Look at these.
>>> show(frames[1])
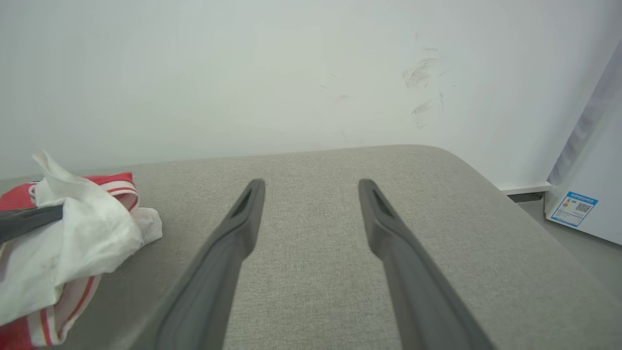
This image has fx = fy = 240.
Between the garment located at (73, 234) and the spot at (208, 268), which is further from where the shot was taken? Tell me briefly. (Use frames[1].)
The garment located at (73, 234), by depth.

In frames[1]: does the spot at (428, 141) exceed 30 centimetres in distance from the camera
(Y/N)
Y

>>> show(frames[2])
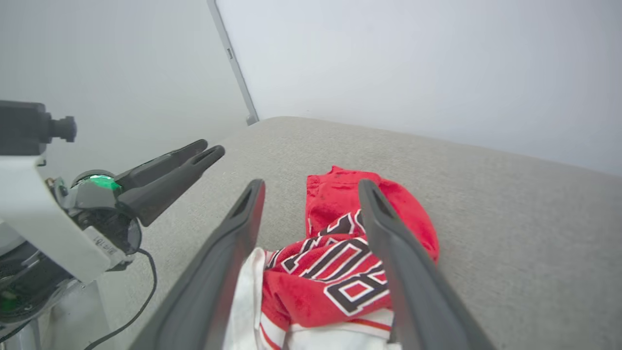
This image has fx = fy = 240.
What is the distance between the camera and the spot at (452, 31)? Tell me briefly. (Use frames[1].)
Roughly 53.8 centimetres.

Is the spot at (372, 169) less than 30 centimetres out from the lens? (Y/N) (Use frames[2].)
N

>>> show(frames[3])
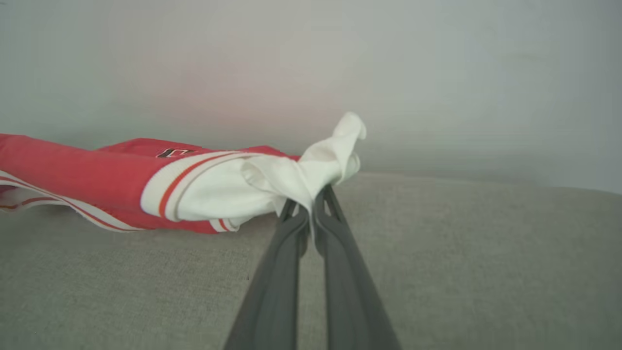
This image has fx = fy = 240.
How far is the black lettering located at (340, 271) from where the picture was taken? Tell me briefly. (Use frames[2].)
About 18.4 centimetres.

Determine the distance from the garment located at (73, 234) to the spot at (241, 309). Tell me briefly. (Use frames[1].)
Looks like 14.6 centimetres.

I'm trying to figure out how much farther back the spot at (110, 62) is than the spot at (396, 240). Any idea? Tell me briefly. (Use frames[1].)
By about 44.8 centimetres.

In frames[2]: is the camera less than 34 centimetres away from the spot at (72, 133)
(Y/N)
Y

